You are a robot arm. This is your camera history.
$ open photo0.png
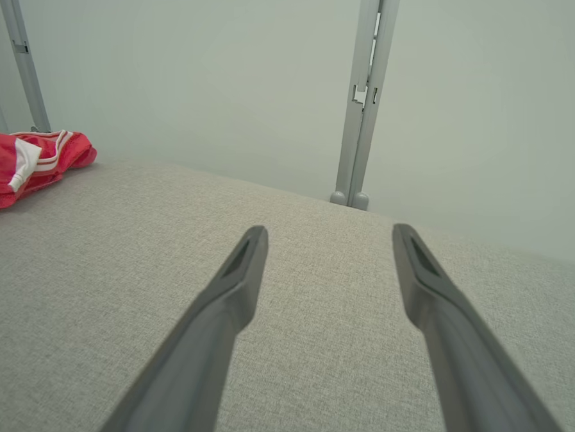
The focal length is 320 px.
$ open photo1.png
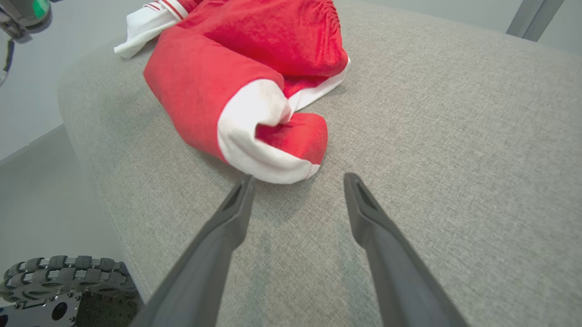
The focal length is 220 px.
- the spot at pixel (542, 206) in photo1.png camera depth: 0.118 metres
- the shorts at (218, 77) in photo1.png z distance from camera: 0.125 metres
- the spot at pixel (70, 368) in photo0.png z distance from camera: 0.233 metres
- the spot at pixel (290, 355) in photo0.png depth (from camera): 0.241 metres
